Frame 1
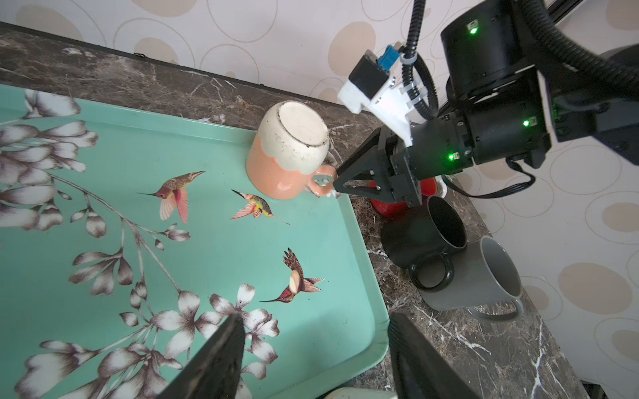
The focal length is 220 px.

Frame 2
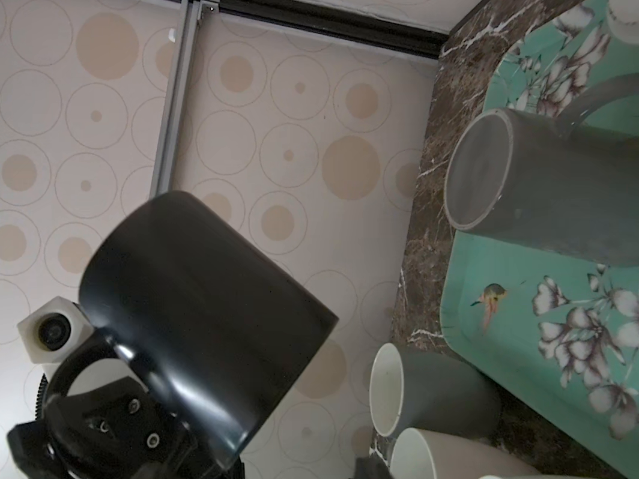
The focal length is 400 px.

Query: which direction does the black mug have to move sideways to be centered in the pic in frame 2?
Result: right
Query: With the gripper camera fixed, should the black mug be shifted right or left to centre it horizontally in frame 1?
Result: left
